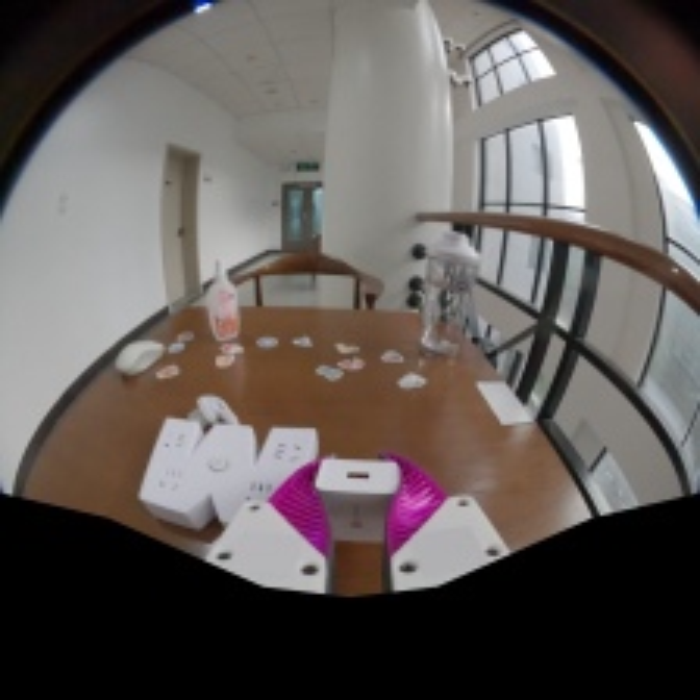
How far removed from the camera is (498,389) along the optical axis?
372 millimetres

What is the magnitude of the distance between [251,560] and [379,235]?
151.1 cm

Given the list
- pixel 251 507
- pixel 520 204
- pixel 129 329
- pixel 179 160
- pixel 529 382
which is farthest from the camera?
pixel 520 204

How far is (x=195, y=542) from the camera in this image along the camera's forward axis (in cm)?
14.7

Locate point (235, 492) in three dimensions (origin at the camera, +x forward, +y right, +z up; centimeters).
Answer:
(17.2, -8.6, -10.8)

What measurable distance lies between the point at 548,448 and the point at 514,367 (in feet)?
11.913

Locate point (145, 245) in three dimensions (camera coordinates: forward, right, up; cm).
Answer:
(203.2, -209.8, 106.1)

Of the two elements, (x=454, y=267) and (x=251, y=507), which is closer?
(x=251, y=507)

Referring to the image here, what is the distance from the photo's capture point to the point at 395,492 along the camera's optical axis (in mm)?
112

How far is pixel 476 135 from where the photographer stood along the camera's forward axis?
448.7 centimetres

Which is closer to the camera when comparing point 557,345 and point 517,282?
point 557,345

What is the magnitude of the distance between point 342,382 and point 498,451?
224 mm

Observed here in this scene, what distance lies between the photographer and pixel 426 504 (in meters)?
0.096

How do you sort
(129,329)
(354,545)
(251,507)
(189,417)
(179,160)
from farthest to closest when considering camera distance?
(179,160), (129,329), (189,417), (354,545), (251,507)

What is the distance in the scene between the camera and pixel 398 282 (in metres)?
1.494

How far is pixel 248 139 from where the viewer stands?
3649 mm

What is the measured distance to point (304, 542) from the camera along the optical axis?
0.073 metres

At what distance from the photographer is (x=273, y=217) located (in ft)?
21.653

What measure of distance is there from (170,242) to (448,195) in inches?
126.34

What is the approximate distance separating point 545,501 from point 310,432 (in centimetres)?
25.0

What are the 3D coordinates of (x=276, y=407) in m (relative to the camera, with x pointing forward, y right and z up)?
(0.319, -0.090, -0.071)

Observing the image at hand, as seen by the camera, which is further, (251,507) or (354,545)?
(354,545)

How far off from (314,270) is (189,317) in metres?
0.657
